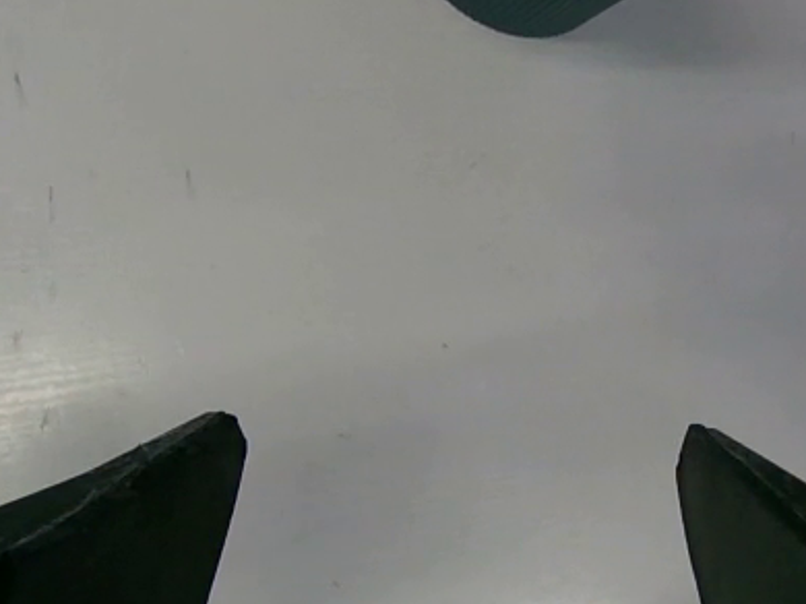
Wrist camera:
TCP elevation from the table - 11in
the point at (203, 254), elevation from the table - 0in
